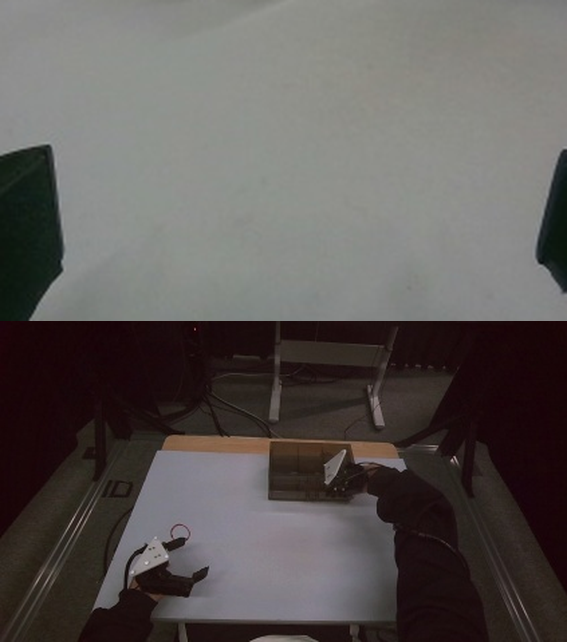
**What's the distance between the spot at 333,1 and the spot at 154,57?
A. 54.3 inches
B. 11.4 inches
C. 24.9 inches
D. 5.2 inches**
D

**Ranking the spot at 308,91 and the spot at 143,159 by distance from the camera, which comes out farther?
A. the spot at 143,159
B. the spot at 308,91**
B

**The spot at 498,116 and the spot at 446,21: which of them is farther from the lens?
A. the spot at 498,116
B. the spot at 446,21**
B

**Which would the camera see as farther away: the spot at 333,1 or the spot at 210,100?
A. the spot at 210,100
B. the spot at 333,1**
B

